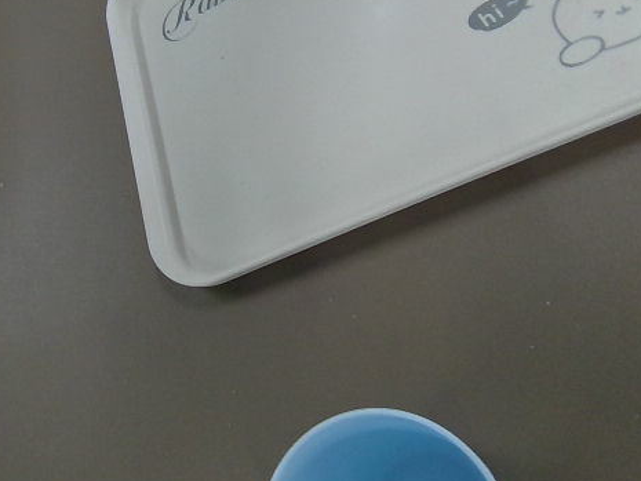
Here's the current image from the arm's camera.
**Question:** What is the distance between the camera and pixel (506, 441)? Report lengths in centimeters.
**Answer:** 25.6

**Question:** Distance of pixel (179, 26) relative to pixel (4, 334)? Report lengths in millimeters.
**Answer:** 206

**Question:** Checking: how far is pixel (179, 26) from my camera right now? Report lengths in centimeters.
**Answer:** 37.4

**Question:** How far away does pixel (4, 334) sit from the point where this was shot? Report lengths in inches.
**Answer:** 14.2

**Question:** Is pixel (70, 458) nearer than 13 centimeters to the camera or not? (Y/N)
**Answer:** N

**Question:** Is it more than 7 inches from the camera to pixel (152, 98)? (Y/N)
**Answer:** Y

